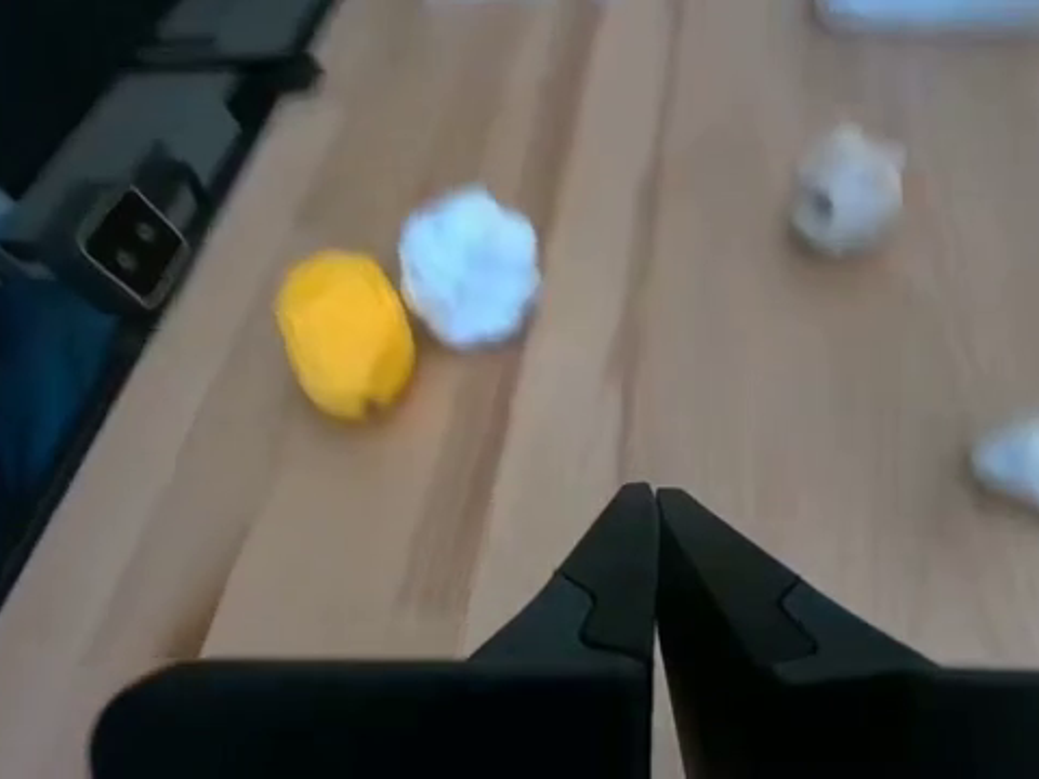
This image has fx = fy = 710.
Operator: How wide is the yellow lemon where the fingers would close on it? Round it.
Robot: roughly 4 centimetres
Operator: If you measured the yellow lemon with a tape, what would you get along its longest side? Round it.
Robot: 6 centimetres or so.
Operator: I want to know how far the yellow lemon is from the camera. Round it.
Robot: Somewhere near 26 centimetres.
